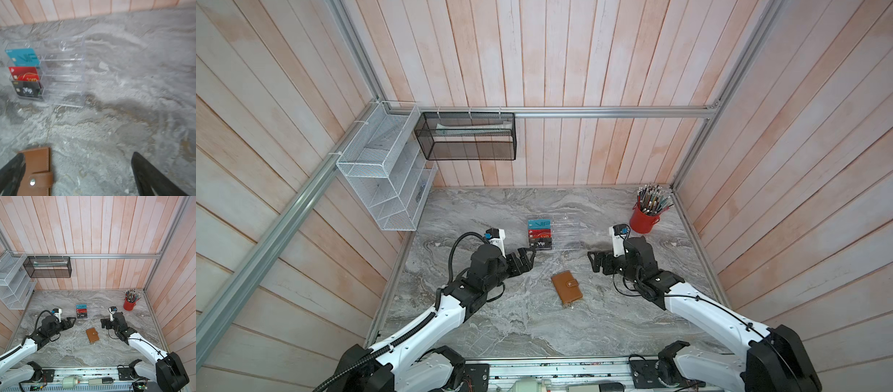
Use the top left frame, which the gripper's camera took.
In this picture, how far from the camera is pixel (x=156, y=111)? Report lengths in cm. 23.9 cm
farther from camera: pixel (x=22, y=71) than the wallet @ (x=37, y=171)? yes
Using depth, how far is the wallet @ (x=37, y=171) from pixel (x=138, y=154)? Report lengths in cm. 19.3 cm
